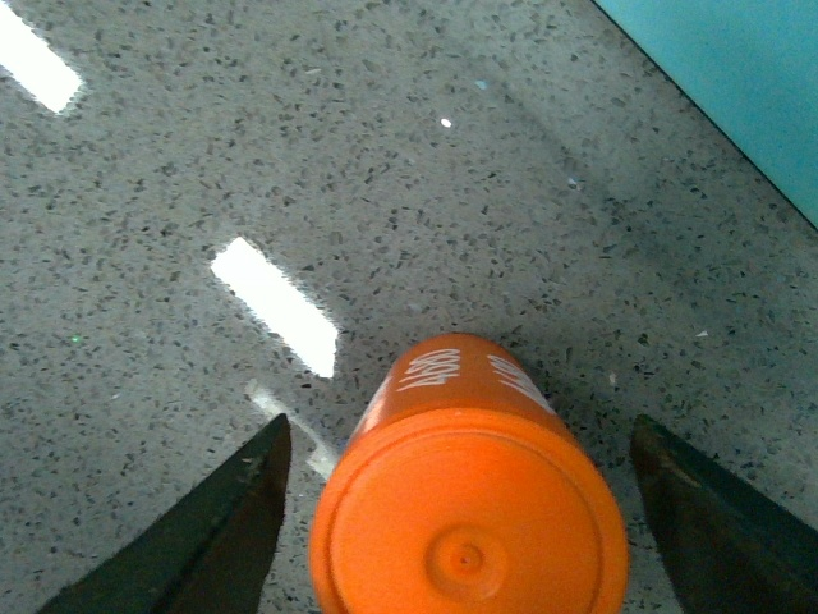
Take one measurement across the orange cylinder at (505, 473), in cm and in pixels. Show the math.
True size ≈ 3.7 cm
Endpoints: (332, 473), (600, 473)
Size in the image = 600 - 332 = 268 px
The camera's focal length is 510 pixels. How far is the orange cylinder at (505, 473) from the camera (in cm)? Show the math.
Distance = focal length * true size / size in the image = 510 * 3.7 / 268 = 7.0 cm
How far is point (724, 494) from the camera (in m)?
0.07
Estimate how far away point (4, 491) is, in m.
0.16
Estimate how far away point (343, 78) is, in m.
0.14
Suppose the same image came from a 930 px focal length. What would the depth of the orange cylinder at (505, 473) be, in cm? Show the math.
Distance = focal length * true size / size in the image = 930 * 3.7 / 268 = 12.8 cm
